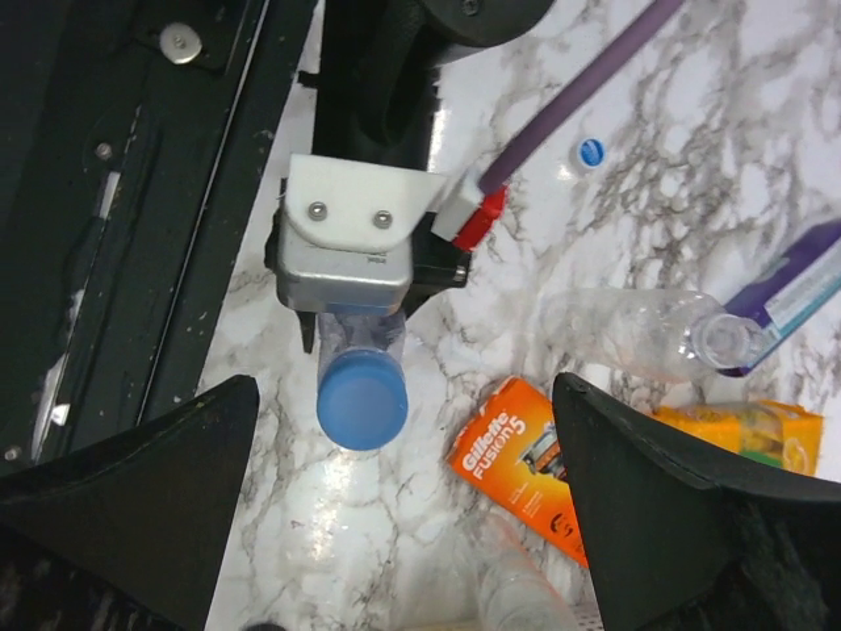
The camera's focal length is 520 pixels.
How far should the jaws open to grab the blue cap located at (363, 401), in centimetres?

3.0 cm.

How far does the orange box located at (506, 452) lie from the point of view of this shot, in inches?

18.0 in.

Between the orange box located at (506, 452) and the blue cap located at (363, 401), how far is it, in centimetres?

30.7 cm.

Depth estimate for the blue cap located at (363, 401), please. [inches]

7.0 in.

